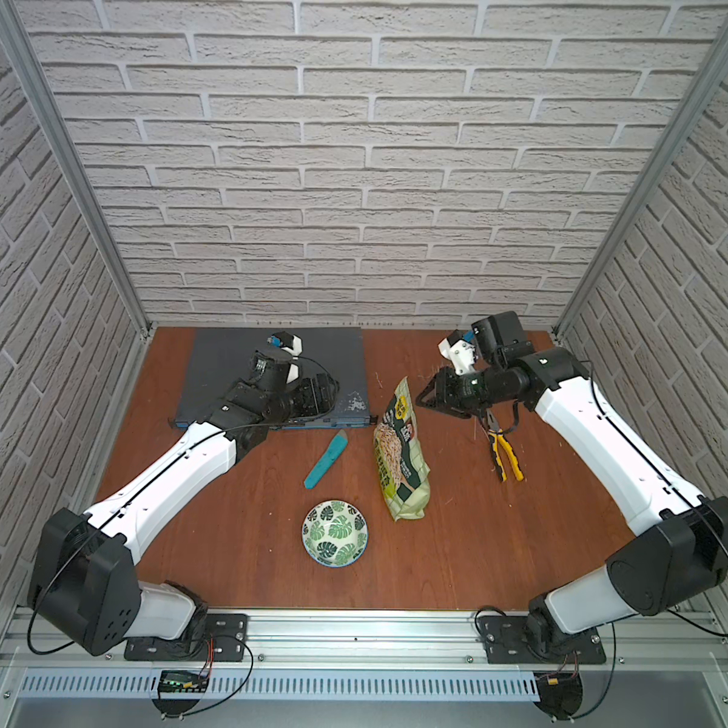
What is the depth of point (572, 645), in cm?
69.7
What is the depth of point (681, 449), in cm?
83.9
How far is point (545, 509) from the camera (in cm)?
91.3
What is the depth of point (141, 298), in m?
1.199
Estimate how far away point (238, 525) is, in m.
0.883
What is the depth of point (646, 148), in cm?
89.0
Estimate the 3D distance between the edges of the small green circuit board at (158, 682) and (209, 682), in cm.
9.0
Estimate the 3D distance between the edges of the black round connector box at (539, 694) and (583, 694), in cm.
7.3
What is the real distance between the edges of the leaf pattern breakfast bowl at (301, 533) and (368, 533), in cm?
12.8
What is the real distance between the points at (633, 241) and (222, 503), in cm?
107.3
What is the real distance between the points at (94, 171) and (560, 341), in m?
1.256
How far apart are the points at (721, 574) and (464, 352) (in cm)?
41.8
